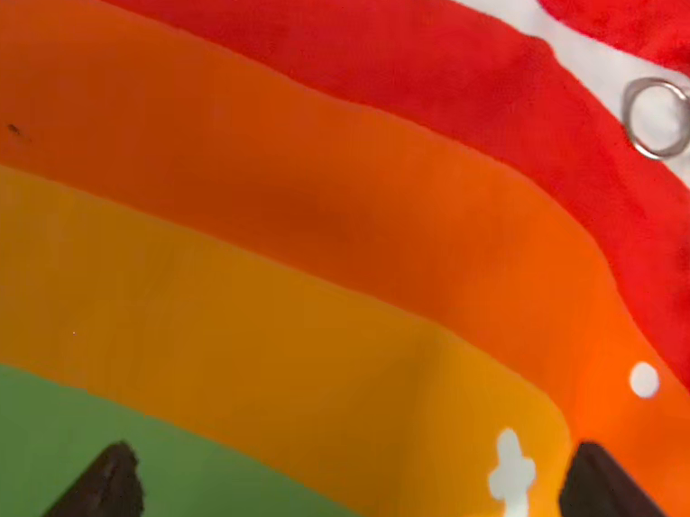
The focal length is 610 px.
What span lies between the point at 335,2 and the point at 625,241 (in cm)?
9.3

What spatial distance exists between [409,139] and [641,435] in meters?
0.089

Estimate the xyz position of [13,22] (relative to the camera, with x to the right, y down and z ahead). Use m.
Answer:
(-0.076, -0.051, 0.135)

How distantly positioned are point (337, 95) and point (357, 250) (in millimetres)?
35

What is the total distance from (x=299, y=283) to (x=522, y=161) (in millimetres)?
61

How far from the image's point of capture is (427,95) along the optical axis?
0.145 m

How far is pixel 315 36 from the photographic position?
5.58 inches

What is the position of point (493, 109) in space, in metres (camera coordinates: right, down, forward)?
(0.037, -0.035, 0.147)

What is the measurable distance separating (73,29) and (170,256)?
2.15 inches

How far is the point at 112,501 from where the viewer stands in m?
0.092

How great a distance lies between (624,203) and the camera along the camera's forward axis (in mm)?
155

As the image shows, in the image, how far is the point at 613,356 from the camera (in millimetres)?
156

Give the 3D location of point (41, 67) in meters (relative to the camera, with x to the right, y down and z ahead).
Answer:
(-0.070, -0.042, 0.136)

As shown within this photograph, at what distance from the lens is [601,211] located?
0.154 meters

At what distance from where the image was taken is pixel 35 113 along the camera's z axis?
0.447 ft

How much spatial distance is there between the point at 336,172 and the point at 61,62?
68 mm

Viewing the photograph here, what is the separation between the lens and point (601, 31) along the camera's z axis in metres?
0.151

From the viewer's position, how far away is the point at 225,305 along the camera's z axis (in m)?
0.139
